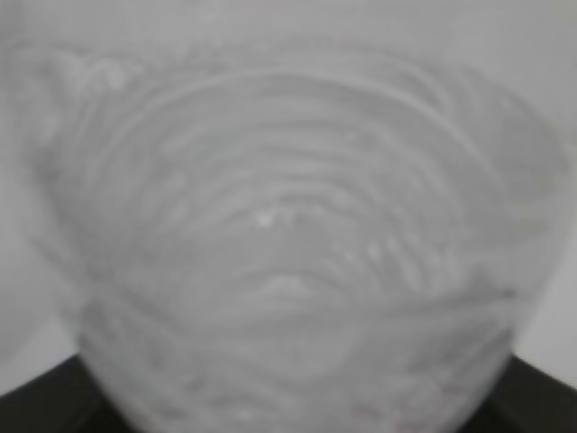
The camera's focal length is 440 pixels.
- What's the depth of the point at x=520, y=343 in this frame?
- ~26.1cm
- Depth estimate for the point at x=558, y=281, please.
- ~29.4cm
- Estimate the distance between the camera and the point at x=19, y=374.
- ~27.3cm
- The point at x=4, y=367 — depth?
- ~27.6cm
